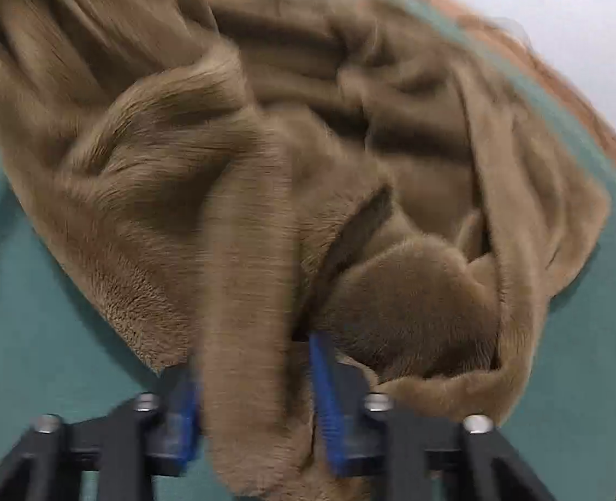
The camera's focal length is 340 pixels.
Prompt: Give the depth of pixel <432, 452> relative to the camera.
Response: I'd estimate 6.1 centimetres.

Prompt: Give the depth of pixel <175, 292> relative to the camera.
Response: I'd estimate 10.7 centimetres.

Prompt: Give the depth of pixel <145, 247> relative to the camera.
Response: I'd estimate 10.7 centimetres.

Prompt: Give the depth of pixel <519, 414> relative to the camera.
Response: I'd estimate 14.4 centimetres.

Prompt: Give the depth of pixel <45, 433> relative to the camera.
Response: I'd estimate 5.0 centimetres.

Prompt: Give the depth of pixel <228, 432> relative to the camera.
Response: I'd estimate 8.1 centimetres.

